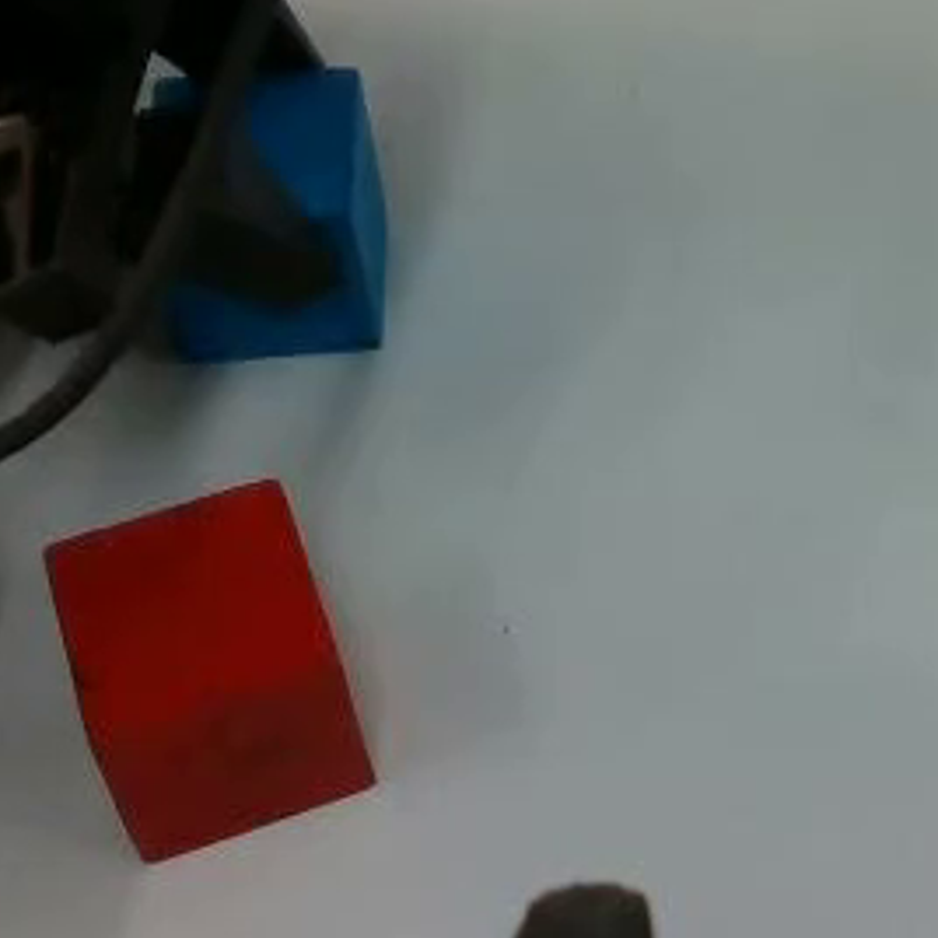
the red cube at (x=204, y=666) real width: 47 mm
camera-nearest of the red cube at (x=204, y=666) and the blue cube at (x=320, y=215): the red cube
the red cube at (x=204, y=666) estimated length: 67 mm
